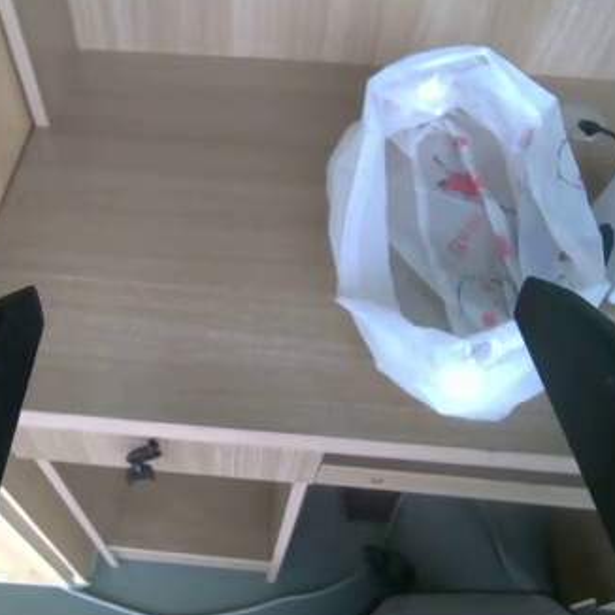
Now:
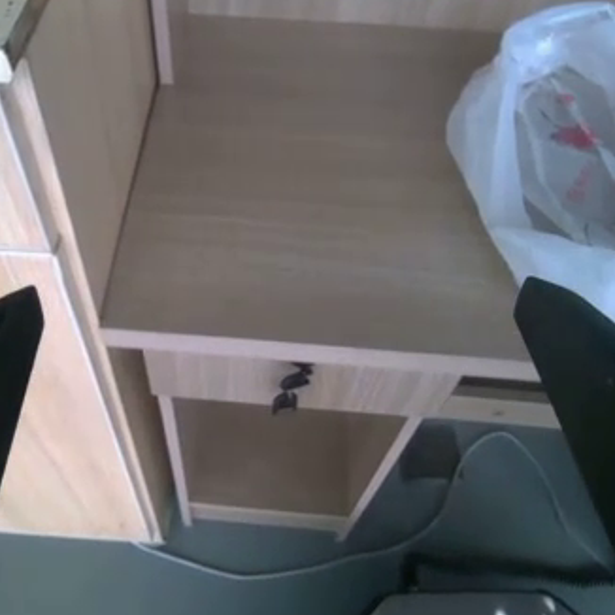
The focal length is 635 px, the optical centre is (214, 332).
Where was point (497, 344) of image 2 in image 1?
[346, 422]
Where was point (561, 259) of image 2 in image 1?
[398, 340]
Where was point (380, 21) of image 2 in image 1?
[277, 56]
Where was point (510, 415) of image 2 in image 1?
[390, 483]
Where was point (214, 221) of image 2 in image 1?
[67, 280]
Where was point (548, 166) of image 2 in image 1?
[430, 218]
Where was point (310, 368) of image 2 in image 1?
[156, 443]
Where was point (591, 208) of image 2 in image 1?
[473, 262]
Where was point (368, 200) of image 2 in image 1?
[236, 256]
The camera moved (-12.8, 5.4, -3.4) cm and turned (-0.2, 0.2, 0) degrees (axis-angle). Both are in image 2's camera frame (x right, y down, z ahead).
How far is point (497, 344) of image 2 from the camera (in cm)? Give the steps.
Match in image 1: (346, 422)
Lens distortion: small
Without the rotation = (346, 422) rotated by (0.2, -0.2, 0) degrees = (344, 420)
Parallax in x = 344 - 497 = -153 px
Pixels from centre = 344 - 214 = 130 px
Depth = (focal length · move right - pixels from centre · move ahead) / parallax = (635 · (-12.8) - 130 · (-3.4)) / (-153) = (-8128 - (-442)) / (-153) = -7686 / (-153) = 50.2 cm
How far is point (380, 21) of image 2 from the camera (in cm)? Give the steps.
Match in image 1: (277, 56)
Lens distortion: small
Without the rotation = (277, 56) rotated by (0.2, -0.2, 0) degrees = (275, 53)
Parallax in x = 275 - 380 = -105 px
Pixels from centre = 275 - 214 = 61 px
Depth = (focal length · move right - pixels from centre · move ahead) / parallax = (635 · (-12.8) - 61 · (-3.4)) / (-105) = (-8128 - (-207.4)) / (-105) = -7920.6 / (-105) = 75.4 cm
